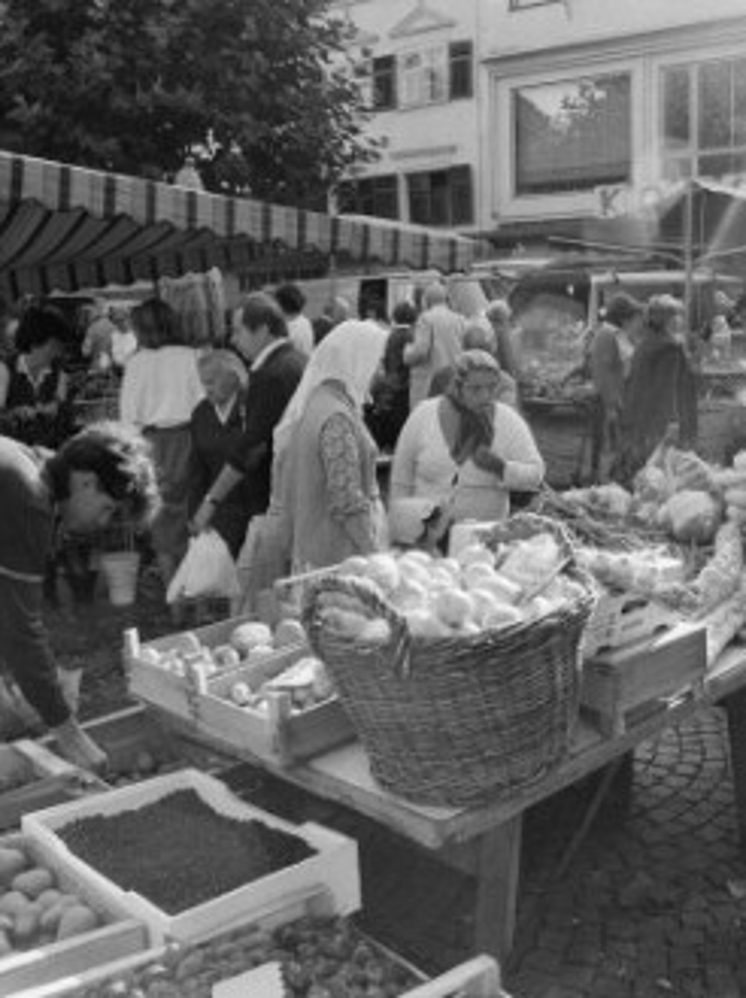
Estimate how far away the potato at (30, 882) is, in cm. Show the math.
Opposite edges: (10, 890), (50, 870)
True size ≈ 10.3 cm
Size in pixels = √((50 − 10)² + (890 − 870)²) = 45 px
Focal length ≈ 1130 px
Distance = focal length × true size ÷ size in pixels = 1130 × 10.3 ÷ 45 = 258.6 cm
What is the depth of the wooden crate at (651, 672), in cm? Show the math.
Opposite edges: (579, 705), (708, 658)
True size ≈ 33.3 cm
Size in pixels = √((708 − 579)² + (705 − 658)²) = 137 px
Distance = focal length × true size ÷ size in pixels = 1130 × 33.3 ÷ 137 = 274.7 cm
